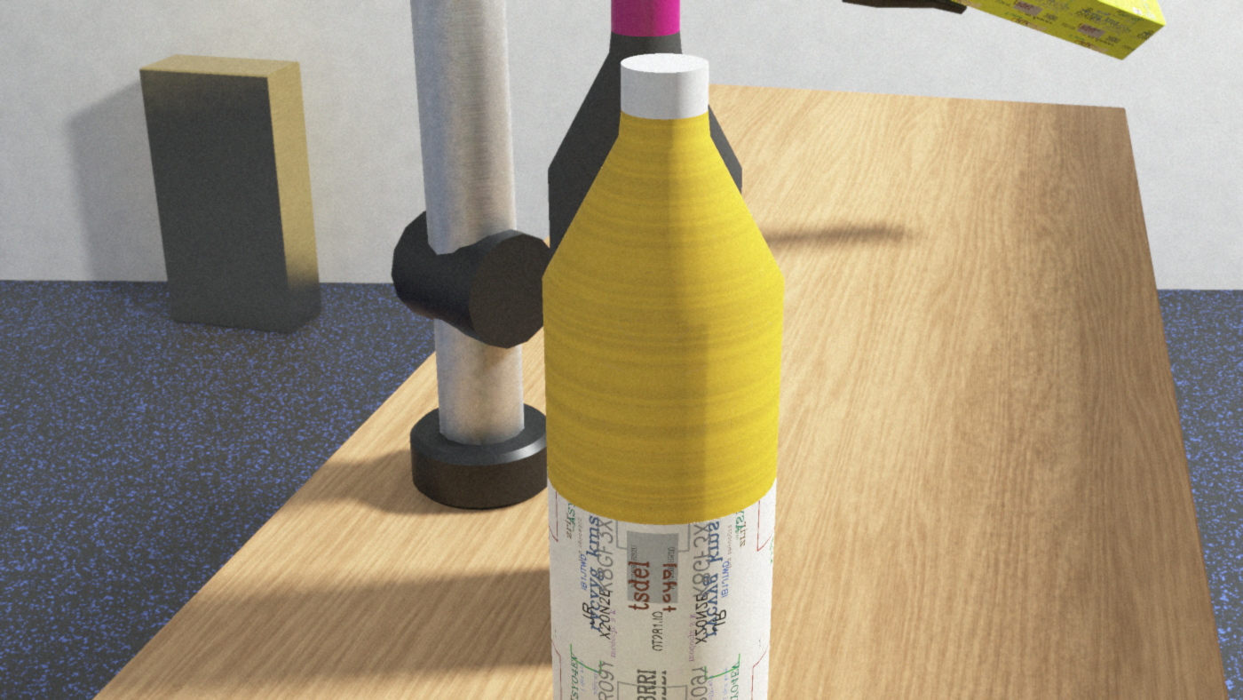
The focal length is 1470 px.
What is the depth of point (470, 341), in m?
0.822
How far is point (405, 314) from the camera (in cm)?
363.0
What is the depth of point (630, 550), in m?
0.530
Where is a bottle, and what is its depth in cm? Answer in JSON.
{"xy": [661, 413], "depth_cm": 50.6}
